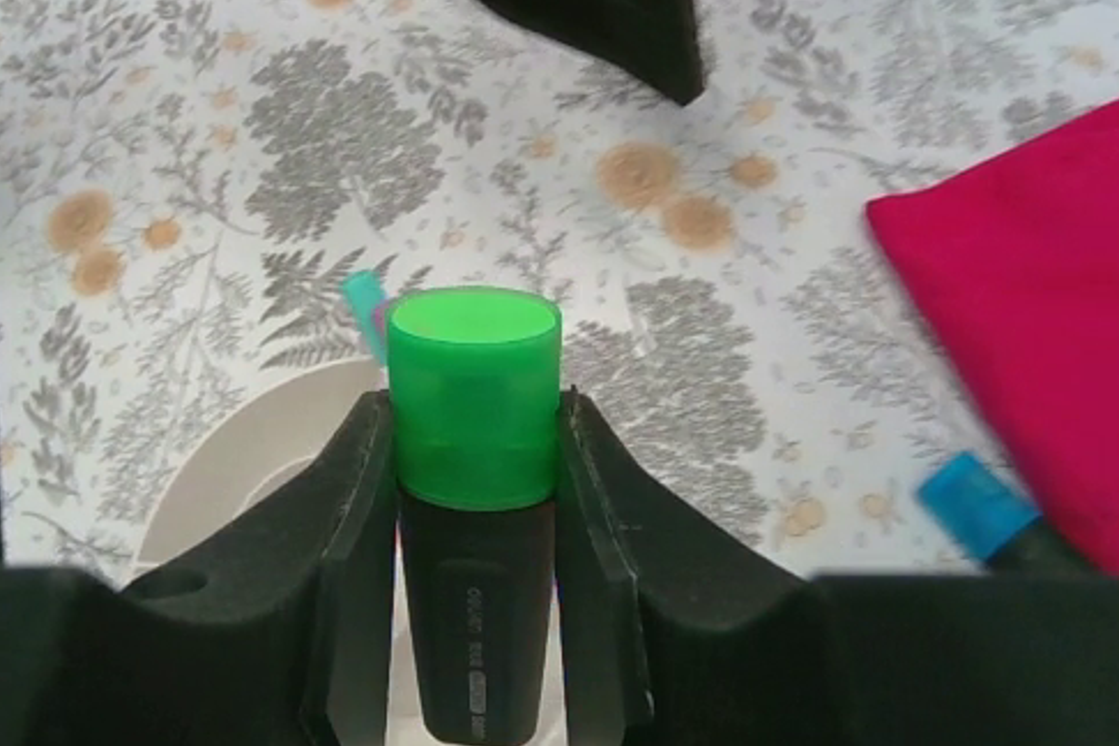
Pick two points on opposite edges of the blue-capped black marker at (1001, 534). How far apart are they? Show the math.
Actual size ≈ 2.7 cm
Edge pixels: (978, 557), (1032, 504)
Size in pixels = √((1032 - 978)² + (557 - 504)²) = 76 px
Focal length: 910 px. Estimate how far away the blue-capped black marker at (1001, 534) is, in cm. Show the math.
Distance from the camera = focal length · actual size / size in pixels = 910 · 2.7 / 76 = 32.3 cm
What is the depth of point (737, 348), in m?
0.38
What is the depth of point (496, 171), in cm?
45.7
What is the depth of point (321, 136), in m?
0.49
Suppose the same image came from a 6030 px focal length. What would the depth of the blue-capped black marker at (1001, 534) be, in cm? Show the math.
Distance from the camera = focal length · actual size / size in pixels = 6030 · 2.7 / 76 = 214.2 cm
